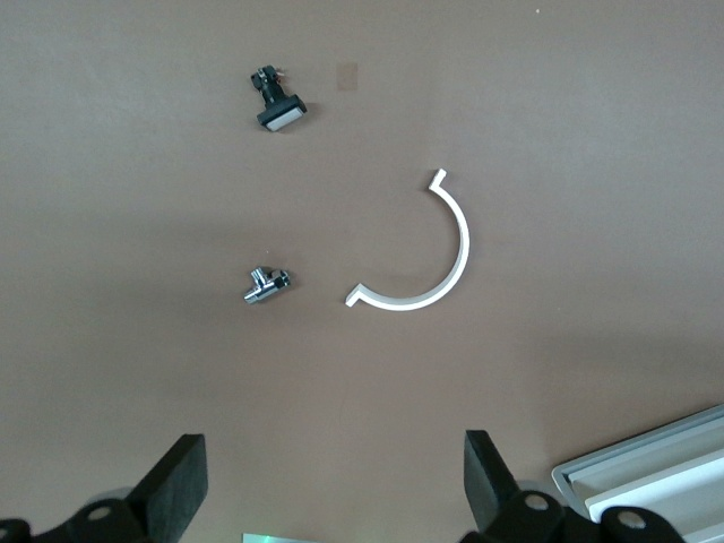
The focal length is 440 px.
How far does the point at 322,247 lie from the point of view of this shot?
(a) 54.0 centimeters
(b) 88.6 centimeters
a
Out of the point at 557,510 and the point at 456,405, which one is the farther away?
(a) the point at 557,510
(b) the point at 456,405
b
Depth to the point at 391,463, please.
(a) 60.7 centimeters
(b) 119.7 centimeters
a
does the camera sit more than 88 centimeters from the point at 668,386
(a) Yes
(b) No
b
